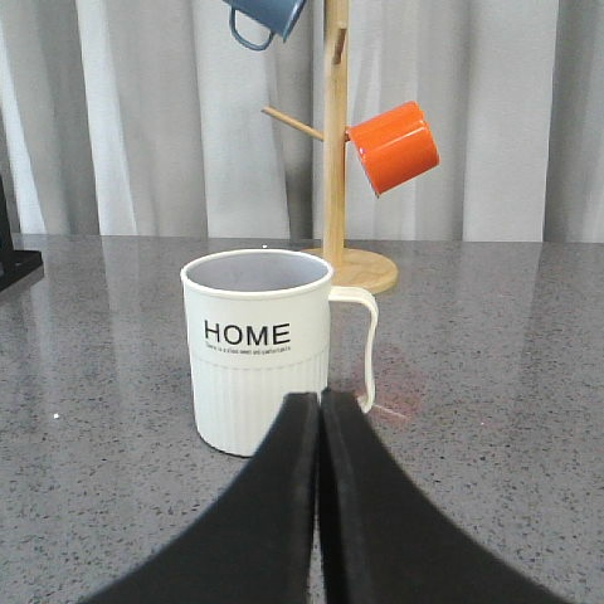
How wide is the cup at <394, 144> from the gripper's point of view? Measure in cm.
6.8 centimetres
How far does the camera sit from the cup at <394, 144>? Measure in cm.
55.9 centimetres
